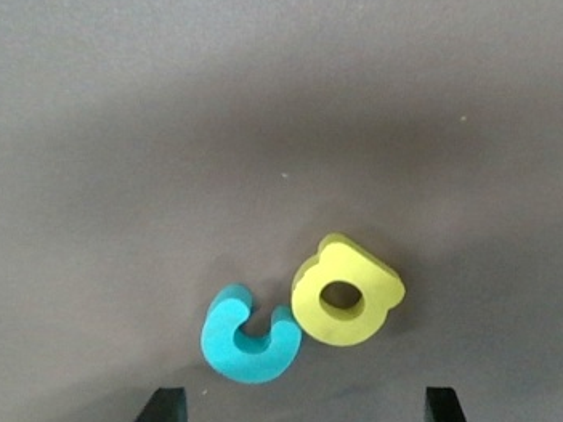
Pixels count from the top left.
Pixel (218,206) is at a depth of 156 mm.
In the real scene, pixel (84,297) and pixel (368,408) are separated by 81 mm, point to point.
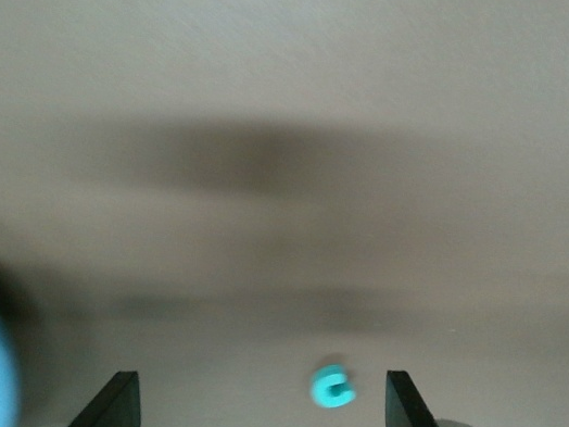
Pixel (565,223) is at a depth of 222 mm.
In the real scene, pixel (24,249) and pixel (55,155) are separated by 52 mm, point to point.
